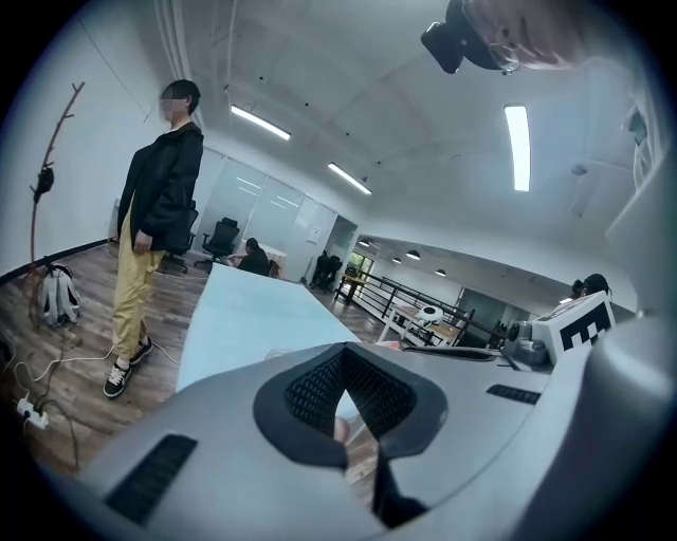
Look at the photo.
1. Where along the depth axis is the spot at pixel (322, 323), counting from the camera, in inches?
34.5 inches
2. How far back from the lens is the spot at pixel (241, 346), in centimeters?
45.2 centimeters
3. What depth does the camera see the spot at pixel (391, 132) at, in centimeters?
238.6 centimeters
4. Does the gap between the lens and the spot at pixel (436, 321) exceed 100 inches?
No
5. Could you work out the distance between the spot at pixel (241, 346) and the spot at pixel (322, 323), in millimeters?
484 millimeters
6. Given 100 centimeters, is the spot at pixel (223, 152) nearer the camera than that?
No
